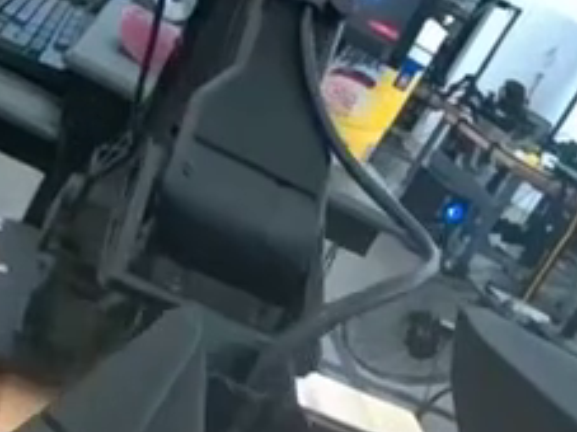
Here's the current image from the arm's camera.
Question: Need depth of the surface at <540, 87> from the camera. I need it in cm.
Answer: 534 centimetres.

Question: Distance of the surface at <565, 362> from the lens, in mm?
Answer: 88 millimetres.

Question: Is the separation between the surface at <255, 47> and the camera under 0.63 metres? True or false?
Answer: True.

